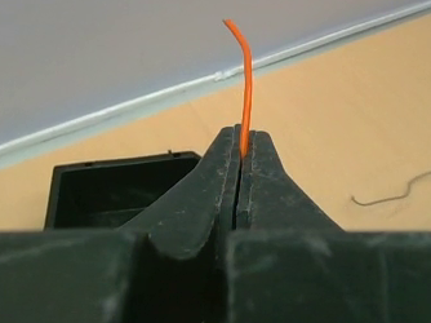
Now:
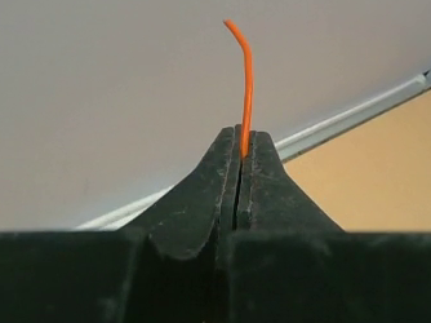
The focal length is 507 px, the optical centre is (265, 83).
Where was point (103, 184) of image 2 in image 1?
[155, 58]
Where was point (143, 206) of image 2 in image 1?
[193, 85]
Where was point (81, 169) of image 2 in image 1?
[133, 39]
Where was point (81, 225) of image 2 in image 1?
[144, 96]
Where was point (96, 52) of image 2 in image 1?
out of view
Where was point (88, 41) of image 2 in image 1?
out of view
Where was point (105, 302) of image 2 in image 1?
on the gripper
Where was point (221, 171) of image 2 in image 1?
on the gripper
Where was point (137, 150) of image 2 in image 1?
[176, 28]
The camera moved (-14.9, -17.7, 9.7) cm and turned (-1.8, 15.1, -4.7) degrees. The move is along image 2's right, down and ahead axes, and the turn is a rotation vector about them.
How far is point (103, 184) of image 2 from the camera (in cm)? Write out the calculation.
In image 1: (155, 58)
Lens distortion: small
Without the rotation = (155, 58) rotated by (1.8, -15.1, 4.7) degrees = (6, 23)
Shift in y = 23 − 184 = -161 px
Pixels from centre = 23 − 83 = -60 px
Depth = (focal length × move down − pixels from centre × move ahead) / shift = (507 × (-17.7) − (-60) × 9.7) / (-161) = (-8973.9 − (-582)) / (-161) = -8391.9 / (-161) = 52.1 cm
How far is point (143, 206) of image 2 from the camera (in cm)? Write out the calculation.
In image 1: (193, 85)
Lens distortion: small
Without the rotation = (193, 85) rotated by (1.8, -15.1, 4.7) degrees = (49, 56)
Shift in y = 56 − 206 = -150 px
Pixels from centre = 56 − 83 = -27 px
Depth = (focal length × move down − pixels from centre × move ahead) / shift = (507 × (-17.7) − (-27) × 9.7) / (-150) = (-8973.9 − (-261.9)) / (-150) = -8712 / (-150) = 58.1 cm
